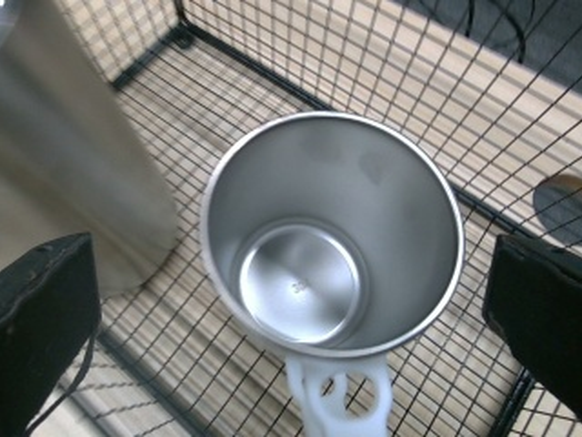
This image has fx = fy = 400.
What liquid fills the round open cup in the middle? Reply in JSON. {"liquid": null, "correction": "The cup in the middle is empty."}
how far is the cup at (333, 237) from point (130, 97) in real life 17.7 cm.
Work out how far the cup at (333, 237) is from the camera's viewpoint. 22.7 cm.
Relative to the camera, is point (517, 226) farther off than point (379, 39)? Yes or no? No.
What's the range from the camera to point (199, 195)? 25.1 cm.
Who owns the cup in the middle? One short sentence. I can't tell from the photo who owns it.
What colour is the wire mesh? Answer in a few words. Black or dark
